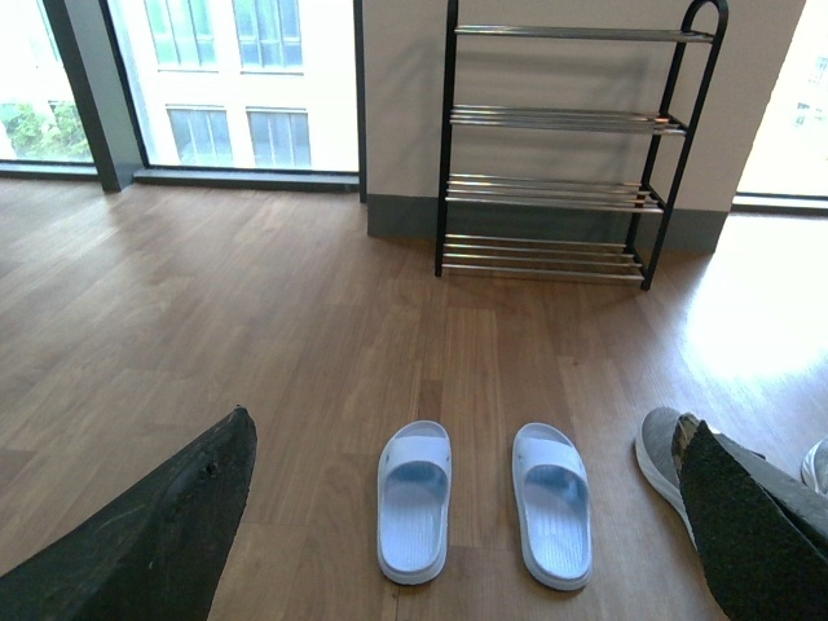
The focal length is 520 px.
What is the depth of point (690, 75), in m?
1.114
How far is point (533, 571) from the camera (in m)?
0.607
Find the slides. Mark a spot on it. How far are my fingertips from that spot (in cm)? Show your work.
Where the fingertips would meet: at (458, 426), depth: about 10.2 cm
Slides: at (417, 497), depth: about 67.1 cm
Ahead = object depth - fingertip depth = 67.1 - 10.2 = 56.9 cm
Right of the fingertips: about -0.4 cm
Down from the fingertips: about 21.2 cm
Total distance = sqrt(ahead^2 + right^2 + down^2) = sqrt(56.9^2 + (-0.4)^2 + 21.2^2) = 60.7 cm
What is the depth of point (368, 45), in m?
1.144
